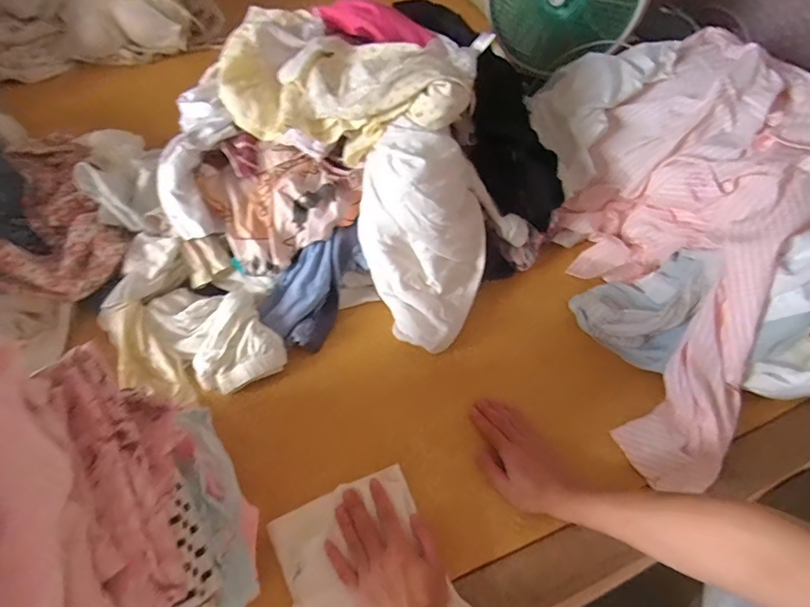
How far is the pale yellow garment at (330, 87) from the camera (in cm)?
61.3
